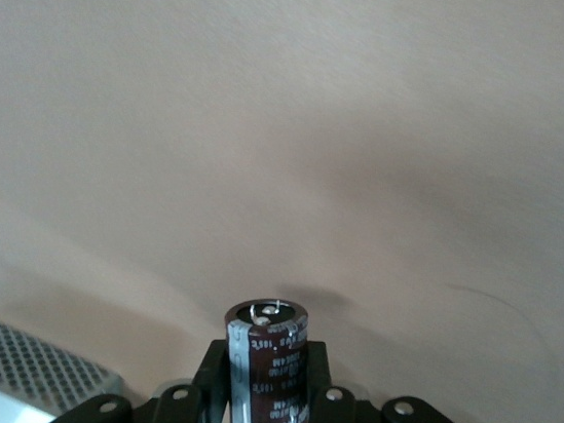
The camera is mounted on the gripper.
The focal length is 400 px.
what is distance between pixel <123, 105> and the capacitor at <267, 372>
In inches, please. 5.2
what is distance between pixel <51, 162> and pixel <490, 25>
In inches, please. 7.9
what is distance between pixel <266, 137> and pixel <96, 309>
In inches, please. 5.5
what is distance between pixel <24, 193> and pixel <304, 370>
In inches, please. 6.8
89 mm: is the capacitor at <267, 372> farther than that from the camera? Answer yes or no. Yes
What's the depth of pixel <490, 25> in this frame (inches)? 5.3
